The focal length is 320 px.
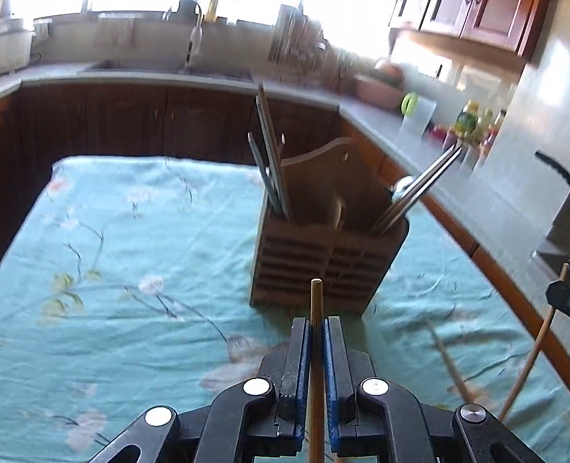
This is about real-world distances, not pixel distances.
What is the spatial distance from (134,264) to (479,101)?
4.727 ft

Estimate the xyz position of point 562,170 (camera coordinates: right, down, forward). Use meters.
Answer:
(0.640, -0.153, 0.523)

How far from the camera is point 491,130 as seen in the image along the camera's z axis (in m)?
1.015

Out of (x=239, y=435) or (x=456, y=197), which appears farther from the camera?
(x=456, y=197)

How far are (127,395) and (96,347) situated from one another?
60mm

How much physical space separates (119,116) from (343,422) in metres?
1.360

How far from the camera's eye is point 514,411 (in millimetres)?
269

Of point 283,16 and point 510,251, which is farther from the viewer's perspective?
point 283,16

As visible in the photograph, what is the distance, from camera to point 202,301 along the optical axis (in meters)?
0.339

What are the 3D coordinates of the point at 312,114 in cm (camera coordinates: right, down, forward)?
(10.9, -49.8, 128.6)

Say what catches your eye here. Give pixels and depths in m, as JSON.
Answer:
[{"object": "floral tablecloth", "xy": [96, 278], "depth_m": 0.321}, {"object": "slatted wooden utensil holder", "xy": [328, 258], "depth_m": 0.320}]

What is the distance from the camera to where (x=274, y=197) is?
28.7 cm

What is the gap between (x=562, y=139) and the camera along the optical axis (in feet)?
1.988

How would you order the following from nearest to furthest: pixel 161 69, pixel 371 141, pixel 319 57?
1. pixel 371 141
2. pixel 161 69
3. pixel 319 57

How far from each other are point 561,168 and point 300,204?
662 mm

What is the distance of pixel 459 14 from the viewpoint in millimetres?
889

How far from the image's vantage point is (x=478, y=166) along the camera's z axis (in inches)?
36.50

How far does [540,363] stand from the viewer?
34.7 cm
